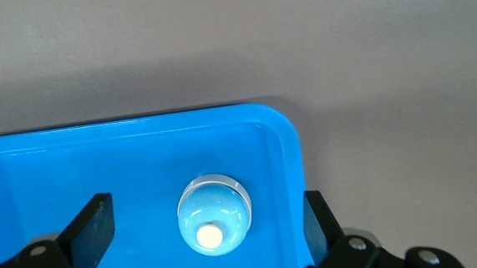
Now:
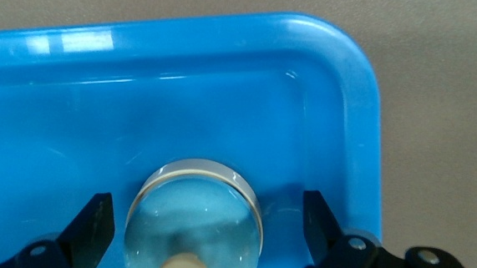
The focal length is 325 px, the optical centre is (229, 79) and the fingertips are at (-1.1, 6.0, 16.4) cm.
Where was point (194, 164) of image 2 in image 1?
[211, 177]
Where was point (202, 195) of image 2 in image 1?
[216, 194]
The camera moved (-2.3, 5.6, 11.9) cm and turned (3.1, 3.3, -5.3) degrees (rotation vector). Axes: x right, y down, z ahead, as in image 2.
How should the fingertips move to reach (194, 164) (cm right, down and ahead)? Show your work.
Match in image 1: (211, 177)
Lens distortion: small
Corrected for the turn = (211, 177) rotated by (-3.1, -3.3, 5.3) degrees = (182, 194)
Shift in y = 194 - 164 = 30 px
Pixels from centre = 194 - 79 = 115 px
Depth = (focal length * move down - pixels from centre * move ahead) / shift = (325 * 5.6 - 115 * 11.9) / 30 = (1820 - 1368.5) / 30 = 451.5 / 30 = 15.1 cm
Right of the camera = (x - centre x) * depth / focal length = (194 - 229) * 15.1 / 325 = -1.6 cm
Down from the camera = (y - centre y) * depth / focal length = (164 - 79) * 15.1 / 325 = 3.9 cm
From the fingertips = (right, down, depth) - fingertips = (-1.6, 3.9, 15.1) - (-1.1, 6.0, 16.4) = (-0.5, -2.1, -1.3) cm
Between the fingers? no
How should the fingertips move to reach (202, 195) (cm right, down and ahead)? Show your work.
Match in image 1: (216, 194)
Lens distortion: small
Corrected for the turn = (216, 194) rotated by (-3.1, -3.3, 5.3) degrees = (185, 212)
Shift in x = 185 - 202 = -17 px
Pixels from centre = 185 - 229 = -44 px
Depth = (focal length * move right - pixels from centre * move ahead) / shift = (325 * (-2.3) - (-44) * 11.9) / (-17) = (-747.5 - (-523.6)) / (-17) = -223.9 / (-17) = 13.2 cm
Right of the camera = (x - centre x) * depth / focal length = (202 - 229) * 13.2 / 325 = -1.1 cm
Down from the camera = (y - centre y) * depth / focal length = (195 - 79) * 13.2 / 325 = 4.7 cm
From the fingertips = (right, down, depth) - fingertips = (-1.1, 4.7, 13.2) - (-1.1, 6.0, 16.4) = (0.0, -1.3, -3.2) cm
Between the fingers? maybe
